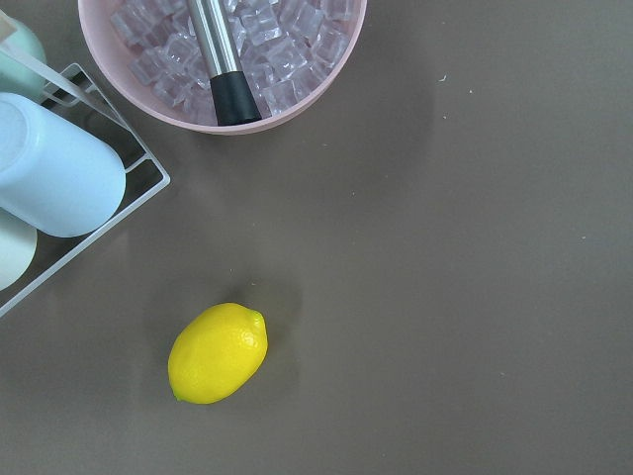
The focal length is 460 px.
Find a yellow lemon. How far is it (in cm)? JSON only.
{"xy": [218, 352], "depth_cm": 34.2}
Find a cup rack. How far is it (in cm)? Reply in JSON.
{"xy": [164, 179], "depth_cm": 39.2}
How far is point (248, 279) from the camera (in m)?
0.400
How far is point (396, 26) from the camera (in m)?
0.406
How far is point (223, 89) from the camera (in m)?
0.322
